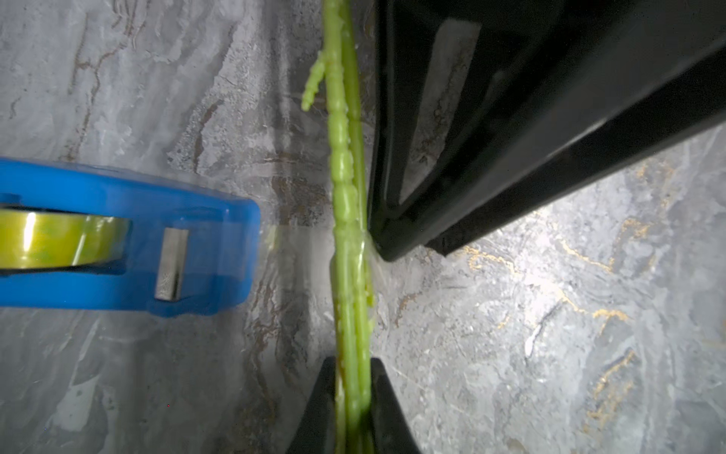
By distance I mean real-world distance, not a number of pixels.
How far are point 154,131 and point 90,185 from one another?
0.05 metres

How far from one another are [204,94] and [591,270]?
0.20 metres

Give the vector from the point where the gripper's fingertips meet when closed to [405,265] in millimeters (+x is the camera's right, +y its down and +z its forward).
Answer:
(23, -28, 27)

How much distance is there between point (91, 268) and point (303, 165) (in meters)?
0.09

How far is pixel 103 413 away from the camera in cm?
14.0

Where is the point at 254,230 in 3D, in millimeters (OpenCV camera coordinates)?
(-50, 7, 123)

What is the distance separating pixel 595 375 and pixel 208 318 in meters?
0.19

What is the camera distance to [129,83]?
0.441 ft

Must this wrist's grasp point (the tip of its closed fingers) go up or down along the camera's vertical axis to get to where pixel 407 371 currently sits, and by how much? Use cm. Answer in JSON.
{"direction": "down", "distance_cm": 2.1}

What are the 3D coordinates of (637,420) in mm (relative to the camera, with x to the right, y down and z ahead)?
(126, 87, 115)

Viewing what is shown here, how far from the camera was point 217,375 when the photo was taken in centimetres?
13.3

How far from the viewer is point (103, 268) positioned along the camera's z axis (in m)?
0.10

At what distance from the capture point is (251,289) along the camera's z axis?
0.13m

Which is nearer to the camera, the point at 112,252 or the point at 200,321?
the point at 112,252

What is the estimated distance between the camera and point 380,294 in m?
0.12

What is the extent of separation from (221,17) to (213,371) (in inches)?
6.73

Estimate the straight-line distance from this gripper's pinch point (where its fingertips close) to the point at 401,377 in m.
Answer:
0.04

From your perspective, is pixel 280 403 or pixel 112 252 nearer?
pixel 112 252

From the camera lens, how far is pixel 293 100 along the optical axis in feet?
0.41

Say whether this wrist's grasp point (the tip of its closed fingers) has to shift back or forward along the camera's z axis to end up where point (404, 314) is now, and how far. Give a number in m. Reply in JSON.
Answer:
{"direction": "forward", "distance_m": 0.028}

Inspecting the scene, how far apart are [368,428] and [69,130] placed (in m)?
0.20

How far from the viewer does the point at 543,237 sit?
0.382ft

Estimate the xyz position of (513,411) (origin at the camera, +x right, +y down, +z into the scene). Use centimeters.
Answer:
(7.3, 8.7, 11.9)

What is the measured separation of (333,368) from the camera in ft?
0.27
